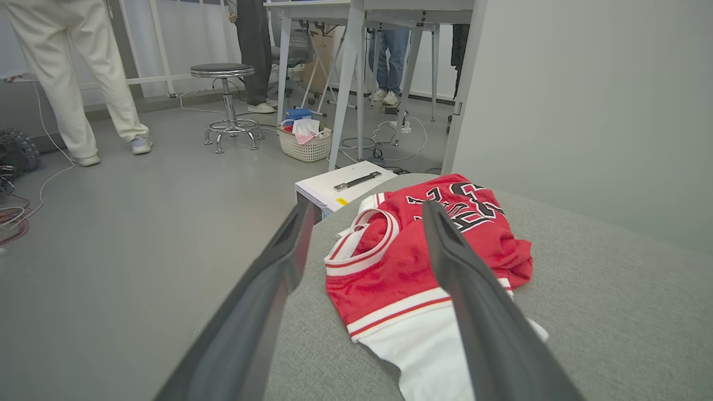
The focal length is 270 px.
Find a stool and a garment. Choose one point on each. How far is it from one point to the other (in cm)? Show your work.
Stool: at (234, 126), depth ≈ 163.1 cm
Garment: at (82, 28), depth ≈ 113.4 cm
Offset in the image plane ≈ 58.8 cm
Depth offset = 163.1 - 113.4 = 49.7 cm
Straight-line distance = sqrt(offset in the image plane^2 + depth offset^2) = sqrt(58.8^2 + 49.7^2) = 77.0 cm
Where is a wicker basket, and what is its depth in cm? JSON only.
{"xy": [310, 152], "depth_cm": 142.3}
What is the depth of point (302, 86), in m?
2.841
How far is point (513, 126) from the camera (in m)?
0.657
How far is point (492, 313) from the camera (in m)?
0.062
